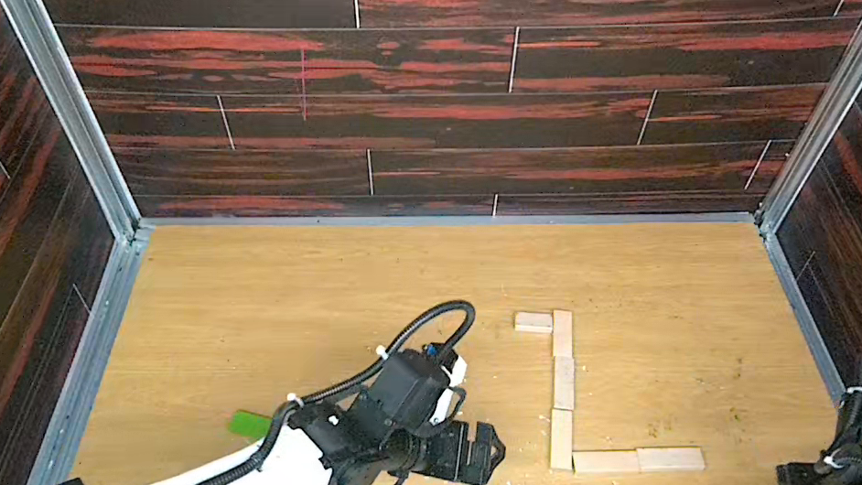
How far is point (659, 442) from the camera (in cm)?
95.7
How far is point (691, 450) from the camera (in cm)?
92.5
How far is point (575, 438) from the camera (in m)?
0.948
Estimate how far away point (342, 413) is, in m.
0.632
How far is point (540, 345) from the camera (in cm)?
104.5
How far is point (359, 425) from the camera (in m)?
0.647
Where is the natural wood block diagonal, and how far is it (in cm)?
(602, 461), 91.5 cm
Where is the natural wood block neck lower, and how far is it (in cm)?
(564, 373), 100.6 cm
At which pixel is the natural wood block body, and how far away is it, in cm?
(562, 419), 96.0 cm
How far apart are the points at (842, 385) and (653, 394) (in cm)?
32.2
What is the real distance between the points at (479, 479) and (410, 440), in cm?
9.2
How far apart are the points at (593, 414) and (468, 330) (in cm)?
35.9
